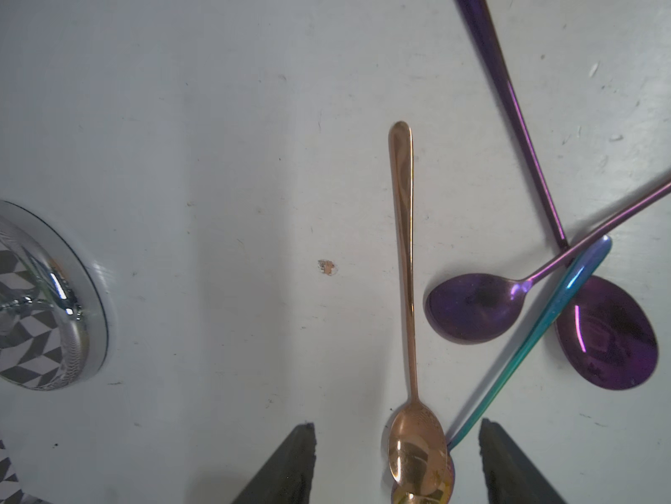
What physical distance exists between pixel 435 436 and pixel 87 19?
0.315 meters

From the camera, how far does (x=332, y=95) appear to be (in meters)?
0.155

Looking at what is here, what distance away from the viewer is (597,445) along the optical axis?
0.140 m

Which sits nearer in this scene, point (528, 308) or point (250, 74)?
point (528, 308)

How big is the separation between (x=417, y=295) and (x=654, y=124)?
0.130m

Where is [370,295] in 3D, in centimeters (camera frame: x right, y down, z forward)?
(2.4, 2.6, 17.4)

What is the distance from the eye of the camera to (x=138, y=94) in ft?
0.666

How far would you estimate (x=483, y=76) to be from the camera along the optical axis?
12.6 centimetres

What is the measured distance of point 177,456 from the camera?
0.297 meters

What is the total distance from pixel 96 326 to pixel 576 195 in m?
0.347

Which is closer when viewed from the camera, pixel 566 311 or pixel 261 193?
pixel 566 311

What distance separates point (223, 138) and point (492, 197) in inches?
6.22

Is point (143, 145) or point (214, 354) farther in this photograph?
point (214, 354)

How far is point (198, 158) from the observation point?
0.198 meters

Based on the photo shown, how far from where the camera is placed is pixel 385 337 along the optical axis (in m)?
0.177

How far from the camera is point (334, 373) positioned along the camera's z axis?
20.0 centimetres

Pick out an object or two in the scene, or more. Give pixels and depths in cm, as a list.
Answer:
- rose-gold spoon (405, 261): 15.7 cm

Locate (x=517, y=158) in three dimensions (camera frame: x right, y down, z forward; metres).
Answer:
(0.089, -0.042, 0.127)
